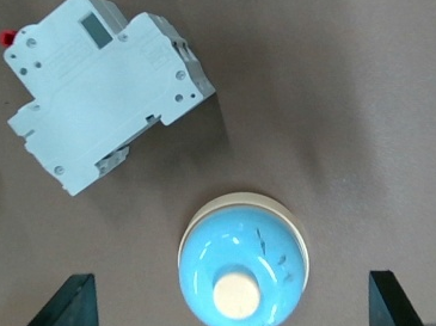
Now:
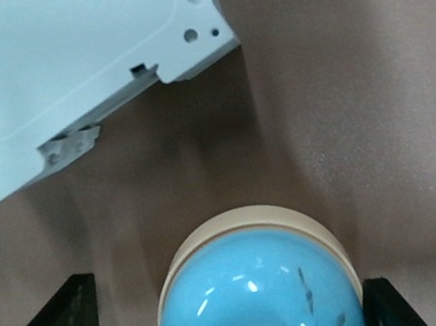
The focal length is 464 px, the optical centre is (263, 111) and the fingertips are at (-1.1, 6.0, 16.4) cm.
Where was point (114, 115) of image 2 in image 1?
[137, 140]
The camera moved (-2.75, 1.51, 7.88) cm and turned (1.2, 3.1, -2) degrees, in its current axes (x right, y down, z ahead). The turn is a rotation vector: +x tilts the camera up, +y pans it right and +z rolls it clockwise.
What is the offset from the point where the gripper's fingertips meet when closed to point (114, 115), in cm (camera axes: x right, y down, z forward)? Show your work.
Same point in image 1: (137, 140)
Lens distortion: small
Corrected for the turn = (137, 140) rotated by (-1.2, -3.1, 2) degrees = (108, 145)
Disparity in y = 145 - 115 = 30 px
Pixels from centre = 145 - 111 = 34 px
Depth = (focal length * move down - pixels from centre * move ahead) / disparity = (464 * 1.51 - 34 * 7.88) / 30 = (700.64 - 267.92) / 30 = 432.72 / 30 = 14.4 cm
Right of the camera = (x - centre x) * depth / focal length = (114 - 263) * 14.4 / 464 = -4.6 cm
Down from the camera = (y - centre y) * depth / focal length = (115 - 111) * 14.4 / 464 = 0.1 cm
From the fingertips = (right, down, depth) - fingertips = (-4.6, 0.1, 14.4) - (-1.1, 6.0, 16.4) = (-3.5, -5.9, -2.0) cm
Is that point where the fingertips would close? no
